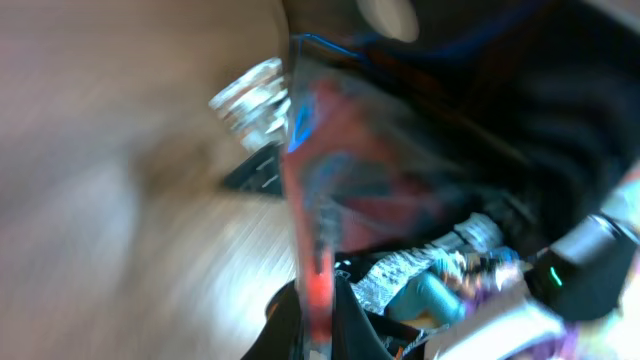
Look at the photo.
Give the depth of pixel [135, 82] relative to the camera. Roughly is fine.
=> around 34 centimeters
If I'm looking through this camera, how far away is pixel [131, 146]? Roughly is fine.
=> around 32 centimeters
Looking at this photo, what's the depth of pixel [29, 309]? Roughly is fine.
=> around 22 centimeters
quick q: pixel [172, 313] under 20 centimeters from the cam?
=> no
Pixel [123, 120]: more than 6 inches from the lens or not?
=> yes
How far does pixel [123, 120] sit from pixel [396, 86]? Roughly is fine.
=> around 30 centimeters
